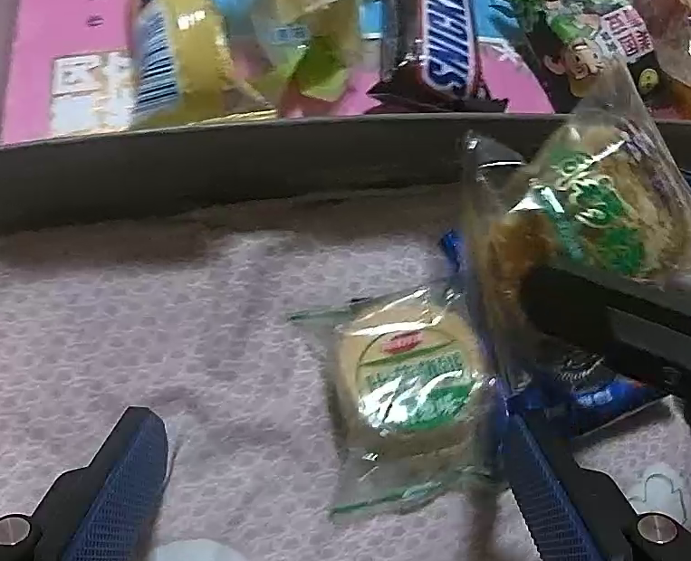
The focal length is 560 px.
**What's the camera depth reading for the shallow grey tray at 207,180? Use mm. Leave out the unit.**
130

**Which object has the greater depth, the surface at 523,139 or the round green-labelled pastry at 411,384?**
surface at 523,139

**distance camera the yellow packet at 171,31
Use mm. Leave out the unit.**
125

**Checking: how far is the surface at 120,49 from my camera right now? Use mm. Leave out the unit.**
150

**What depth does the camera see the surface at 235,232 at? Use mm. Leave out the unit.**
140

